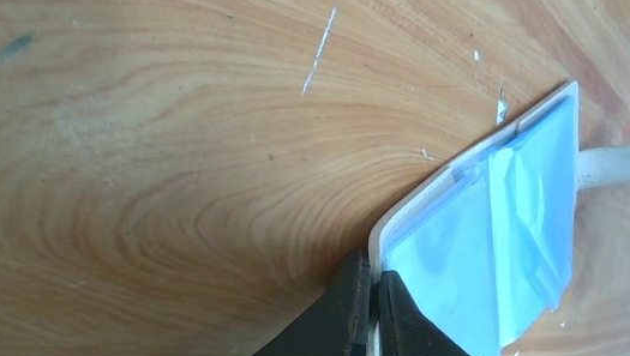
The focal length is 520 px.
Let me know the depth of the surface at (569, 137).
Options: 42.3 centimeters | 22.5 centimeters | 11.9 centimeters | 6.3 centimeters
22.5 centimeters
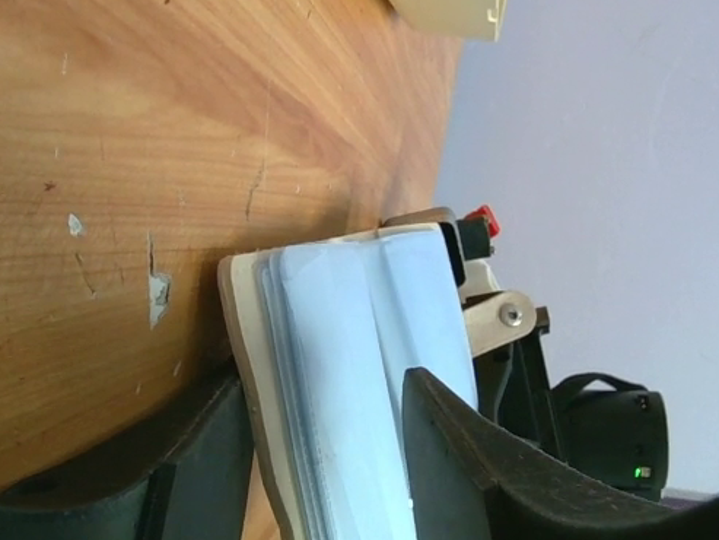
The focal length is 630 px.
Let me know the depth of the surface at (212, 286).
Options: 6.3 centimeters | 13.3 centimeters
13.3 centimeters
